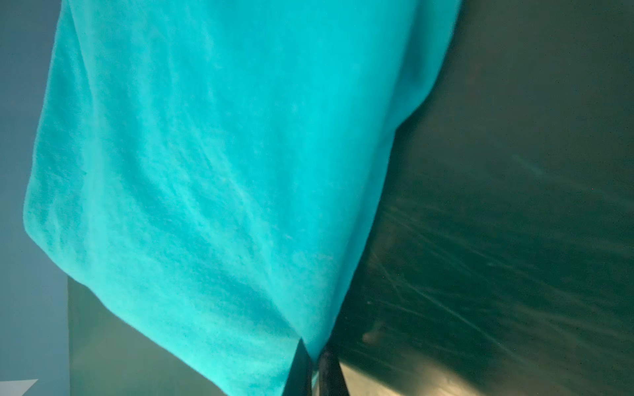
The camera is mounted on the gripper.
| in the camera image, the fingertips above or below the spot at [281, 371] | above |
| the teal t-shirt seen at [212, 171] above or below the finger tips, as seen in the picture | above |
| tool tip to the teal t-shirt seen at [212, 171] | 72 mm |
